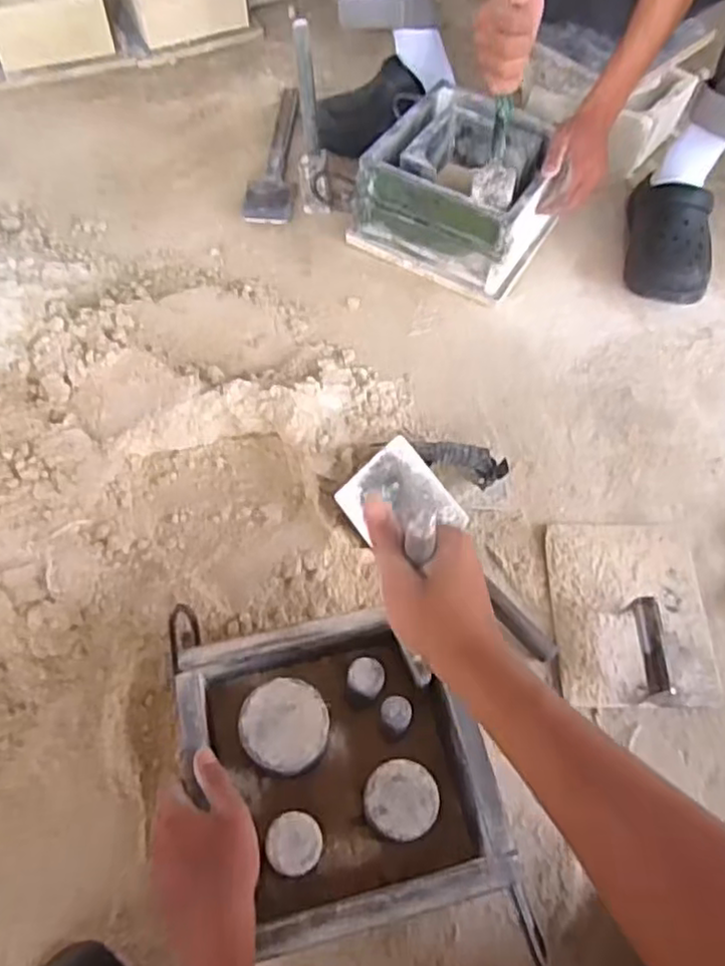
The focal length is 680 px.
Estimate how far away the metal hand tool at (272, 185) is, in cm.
112.8
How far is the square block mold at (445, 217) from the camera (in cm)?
97.9
